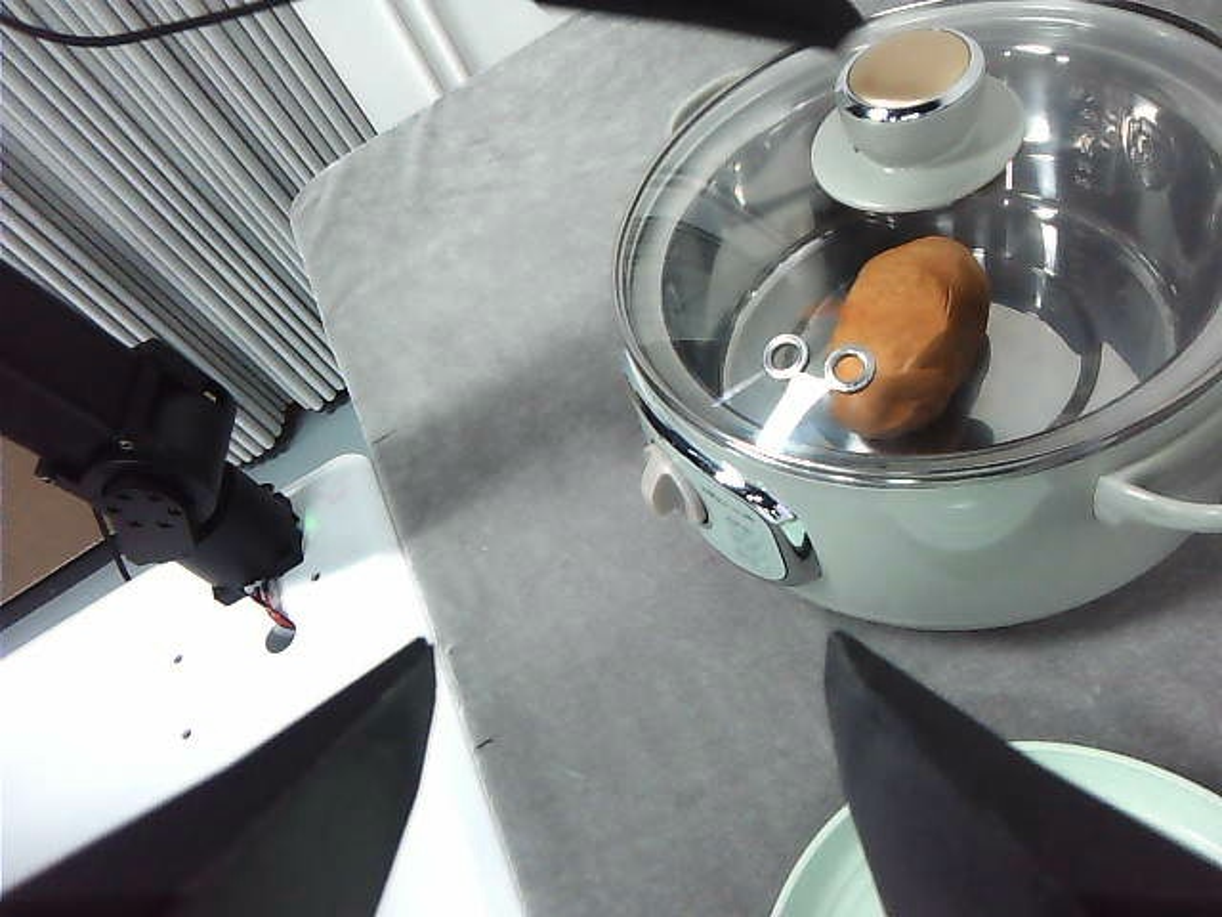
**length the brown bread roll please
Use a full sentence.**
Measured end to end, the brown bread roll is approximately 8.7 cm.

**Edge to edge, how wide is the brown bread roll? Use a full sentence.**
To grasp the brown bread roll, the gripper must open about 5.9 cm.

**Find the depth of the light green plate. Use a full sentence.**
From where the picture was taken, the light green plate is about 32.2 cm away.

